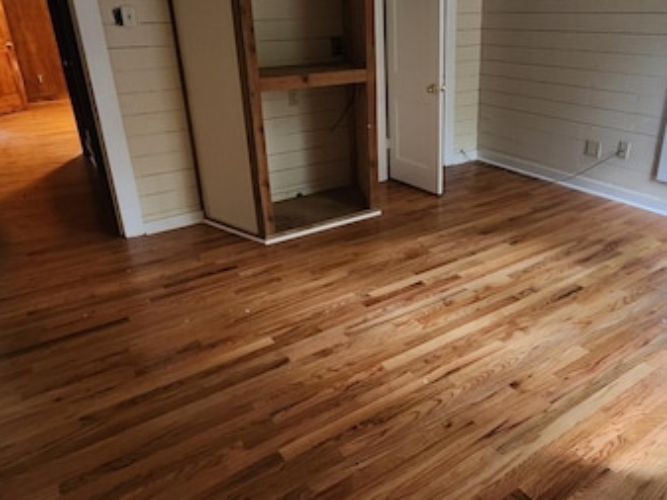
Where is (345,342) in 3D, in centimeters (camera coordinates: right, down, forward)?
(7, 40, 235)

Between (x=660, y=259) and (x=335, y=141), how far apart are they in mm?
2424

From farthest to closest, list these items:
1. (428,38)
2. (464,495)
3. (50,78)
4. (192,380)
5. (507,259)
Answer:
(50,78) > (428,38) > (507,259) > (192,380) > (464,495)

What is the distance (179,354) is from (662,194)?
3209 mm

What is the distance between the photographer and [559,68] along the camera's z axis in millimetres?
3808

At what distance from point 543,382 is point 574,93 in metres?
2.65

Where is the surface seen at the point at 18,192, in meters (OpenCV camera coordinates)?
(-2.49, -0.49, 4.60)

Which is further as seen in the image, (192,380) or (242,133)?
(242,133)

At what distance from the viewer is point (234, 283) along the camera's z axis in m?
2.93

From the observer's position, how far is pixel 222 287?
290cm

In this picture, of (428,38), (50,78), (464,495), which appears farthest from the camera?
(50,78)

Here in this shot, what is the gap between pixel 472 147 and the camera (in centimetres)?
486

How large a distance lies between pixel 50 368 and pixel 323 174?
236 centimetres

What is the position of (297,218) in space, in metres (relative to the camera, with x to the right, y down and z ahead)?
(-0.22, -0.23, 3.69)

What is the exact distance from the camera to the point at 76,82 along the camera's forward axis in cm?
469

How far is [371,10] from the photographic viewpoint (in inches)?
127

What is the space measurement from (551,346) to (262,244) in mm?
1874

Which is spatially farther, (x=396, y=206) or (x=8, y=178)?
(x=8, y=178)

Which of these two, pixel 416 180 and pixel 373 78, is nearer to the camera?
pixel 373 78

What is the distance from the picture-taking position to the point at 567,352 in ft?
7.04

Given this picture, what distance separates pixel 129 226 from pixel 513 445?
9.06 ft

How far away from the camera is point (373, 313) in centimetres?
256

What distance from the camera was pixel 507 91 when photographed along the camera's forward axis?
4344mm
